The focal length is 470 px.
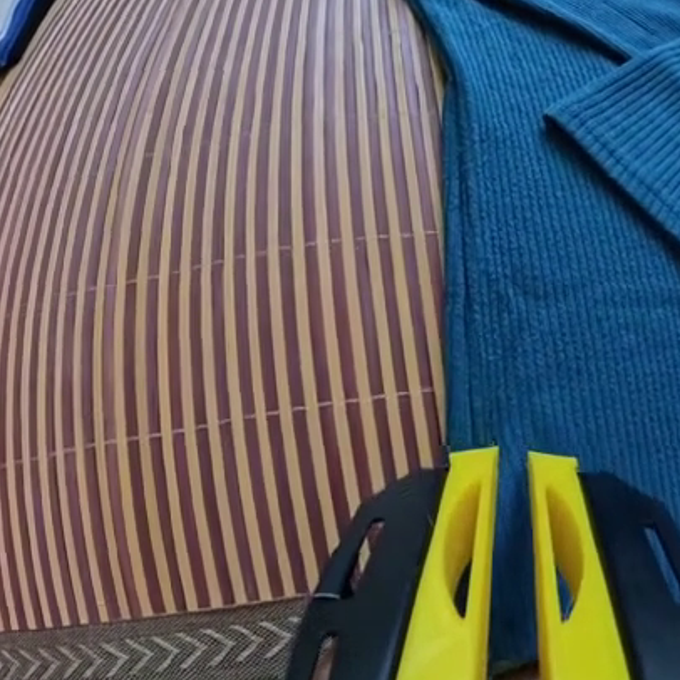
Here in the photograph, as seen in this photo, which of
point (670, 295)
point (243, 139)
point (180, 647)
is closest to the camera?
point (180, 647)

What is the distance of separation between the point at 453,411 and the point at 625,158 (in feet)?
0.624

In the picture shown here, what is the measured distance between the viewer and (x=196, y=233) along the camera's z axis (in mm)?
257

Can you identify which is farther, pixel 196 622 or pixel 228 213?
pixel 228 213

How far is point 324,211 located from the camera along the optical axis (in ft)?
0.822

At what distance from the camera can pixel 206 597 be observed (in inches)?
7.83

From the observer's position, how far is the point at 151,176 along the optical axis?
0.899 feet

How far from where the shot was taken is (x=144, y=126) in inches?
11.36

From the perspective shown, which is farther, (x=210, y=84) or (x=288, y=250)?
(x=210, y=84)

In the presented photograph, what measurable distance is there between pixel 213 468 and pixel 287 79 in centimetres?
23.3

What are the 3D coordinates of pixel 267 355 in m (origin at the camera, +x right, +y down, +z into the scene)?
(-0.035, 0.007, 0.230)

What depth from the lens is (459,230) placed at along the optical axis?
229 mm

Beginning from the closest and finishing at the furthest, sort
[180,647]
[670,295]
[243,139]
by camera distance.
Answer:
1. [180,647]
2. [670,295]
3. [243,139]

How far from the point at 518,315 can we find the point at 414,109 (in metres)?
0.142

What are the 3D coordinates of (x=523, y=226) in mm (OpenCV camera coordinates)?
(91, -62, 232)

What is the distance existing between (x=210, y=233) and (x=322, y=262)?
65 millimetres

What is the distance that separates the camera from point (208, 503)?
0.696ft

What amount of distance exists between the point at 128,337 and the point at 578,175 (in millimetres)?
257

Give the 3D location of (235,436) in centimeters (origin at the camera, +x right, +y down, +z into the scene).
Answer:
(-5.0, 4.2, 22.0)

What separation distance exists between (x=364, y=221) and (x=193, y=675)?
0.776ft

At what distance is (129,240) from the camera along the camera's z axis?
0.260 meters

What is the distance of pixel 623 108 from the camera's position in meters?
0.257
